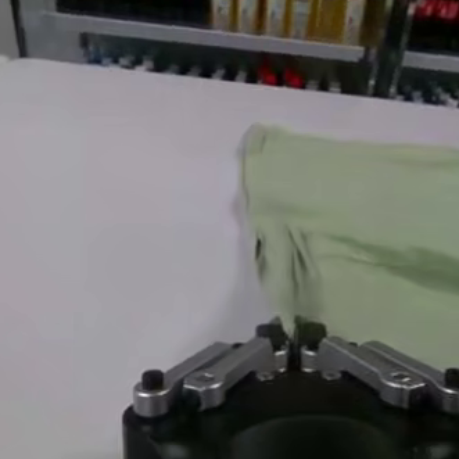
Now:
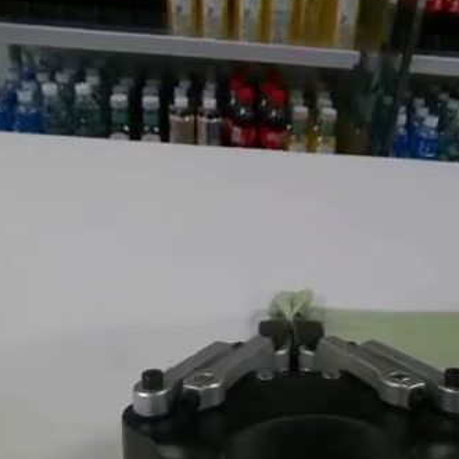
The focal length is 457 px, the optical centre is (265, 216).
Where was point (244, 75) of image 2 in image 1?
[270, 67]
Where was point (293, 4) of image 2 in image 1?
[310, 8]
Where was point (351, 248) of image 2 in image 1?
[311, 127]
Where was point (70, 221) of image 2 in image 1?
[160, 105]
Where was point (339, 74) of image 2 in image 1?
[347, 68]
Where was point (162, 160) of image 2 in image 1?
[209, 86]
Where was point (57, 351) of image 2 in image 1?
[160, 145]
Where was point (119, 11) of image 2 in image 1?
[173, 10]
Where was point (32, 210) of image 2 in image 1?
[139, 100]
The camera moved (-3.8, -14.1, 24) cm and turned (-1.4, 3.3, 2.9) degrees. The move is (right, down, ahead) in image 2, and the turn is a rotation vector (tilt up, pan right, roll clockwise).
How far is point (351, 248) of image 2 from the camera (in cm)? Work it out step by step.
In image 1: (311, 127)
Lens distortion: small
Without the rotation = (311, 127) rotated by (1.4, -3.3, -2.9) degrees = (280, 114)
Parallax in y = 114 - 248 = -134 px
Pixels from centre = 114 - 216 = -102 px
Depth = (focal length * move down - pixels from centre * move ahead) / parallax = (457 * (-14.1) - (-102) * 24) / (-134) = (-6443.7 - (-2448)) / (-134) = -3995.7 / (-134) = 29.8 cm
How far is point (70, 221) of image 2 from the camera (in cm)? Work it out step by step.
In image 1: (160, 105)
Lens distortion: small
Without the rotation = (160, 105) rotated by (1.4, -3.3, -2.9) degrees = (125, 98)
Parallax in y = 98 - 221 = -123 px
Pixels from centre = 98 - 216 = -118 px
Depth = (focal length * move down - pixels from centre * move ahead) / parallax = (457 * (-14.1) - (-118) * 24) / (-123) = (-6443.7 - (-2832)) / (-123) = -3611.7 / (-123) = 29.4 cm
